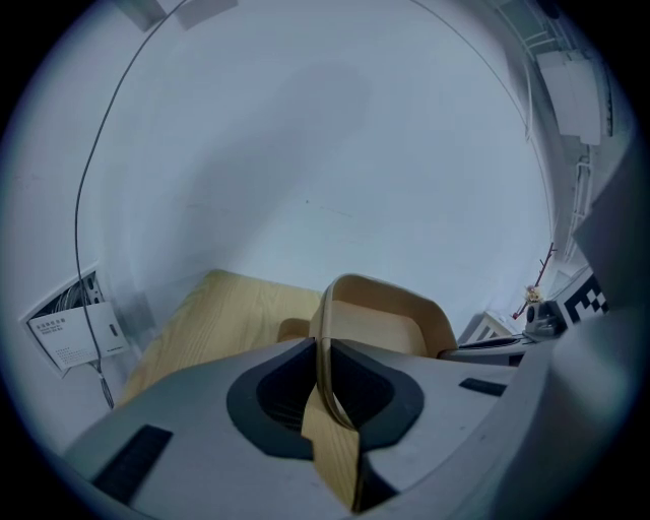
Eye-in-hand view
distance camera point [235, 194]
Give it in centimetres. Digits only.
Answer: 32.0
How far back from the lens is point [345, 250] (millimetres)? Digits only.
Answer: 426
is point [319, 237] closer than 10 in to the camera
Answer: no
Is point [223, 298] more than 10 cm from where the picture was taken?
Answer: yes
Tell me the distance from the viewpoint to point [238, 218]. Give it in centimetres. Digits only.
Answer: 34.3
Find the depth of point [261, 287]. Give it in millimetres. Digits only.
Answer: 380
